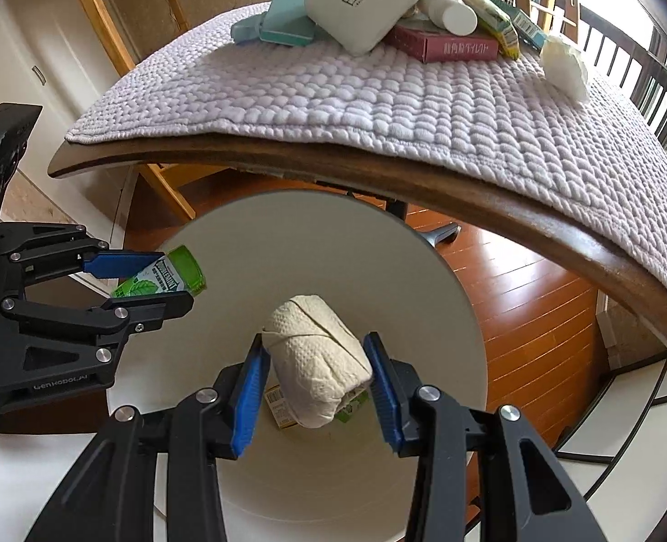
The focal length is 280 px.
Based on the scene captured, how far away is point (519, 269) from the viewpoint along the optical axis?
117.3cm

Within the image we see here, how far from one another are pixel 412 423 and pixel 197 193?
181.3 centimetres

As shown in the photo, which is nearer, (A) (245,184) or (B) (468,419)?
(B) (468,419)

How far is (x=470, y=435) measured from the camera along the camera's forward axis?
2.50 inches

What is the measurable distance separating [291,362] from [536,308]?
1.40 meters

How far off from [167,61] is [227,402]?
1.214 feet

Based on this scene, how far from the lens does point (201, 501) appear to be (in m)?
0.04

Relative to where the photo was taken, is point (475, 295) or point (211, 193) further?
point (211, 193)

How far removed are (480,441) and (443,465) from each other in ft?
0.08

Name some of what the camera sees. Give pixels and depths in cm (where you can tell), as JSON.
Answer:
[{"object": "white tissue wad", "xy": [564, 69]}, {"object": "white pouch", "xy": [363, 5]}, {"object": "white bottle", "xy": [451, 12]}, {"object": "crumpled beige paper towel wad", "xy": [318, 360], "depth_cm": 9.5}]

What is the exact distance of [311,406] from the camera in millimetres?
93

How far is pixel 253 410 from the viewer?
0.267 feet

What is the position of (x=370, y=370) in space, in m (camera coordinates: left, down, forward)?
(-0.013, 0.036, 0.097)

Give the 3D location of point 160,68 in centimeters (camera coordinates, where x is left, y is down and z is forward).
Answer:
(19.8, -24.1, 21.9)

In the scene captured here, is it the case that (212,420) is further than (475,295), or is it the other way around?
(475,295)

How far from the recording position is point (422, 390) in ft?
0.25

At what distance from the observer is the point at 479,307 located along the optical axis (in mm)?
1119

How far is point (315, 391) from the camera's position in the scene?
0.298ft
